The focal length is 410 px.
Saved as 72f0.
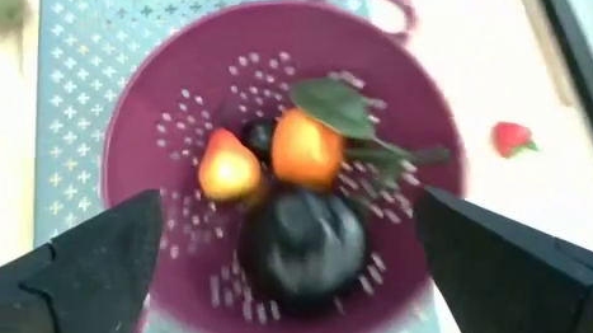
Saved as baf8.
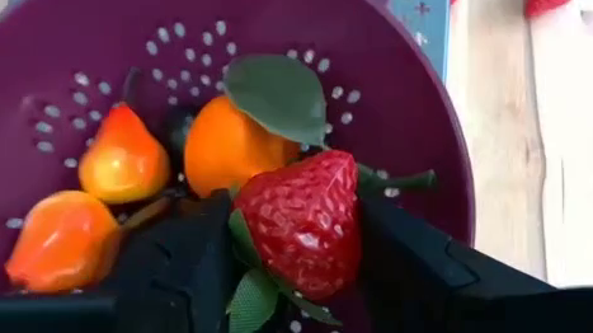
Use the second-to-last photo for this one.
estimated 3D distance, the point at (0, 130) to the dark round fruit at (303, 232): 33 cm
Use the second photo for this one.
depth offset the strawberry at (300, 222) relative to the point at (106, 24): -4 cm
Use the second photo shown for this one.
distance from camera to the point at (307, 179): 10 cm
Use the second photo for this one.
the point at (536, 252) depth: 31 cm
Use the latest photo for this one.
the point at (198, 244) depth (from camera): 7 cm
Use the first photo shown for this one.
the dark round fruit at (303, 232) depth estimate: 17 cm
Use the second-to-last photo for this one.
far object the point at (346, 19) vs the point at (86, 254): the point at (346, 19)
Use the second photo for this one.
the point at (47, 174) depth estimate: 14 cm
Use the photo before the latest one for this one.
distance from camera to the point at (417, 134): 19 cm
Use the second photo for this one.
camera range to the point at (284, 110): 13 cm
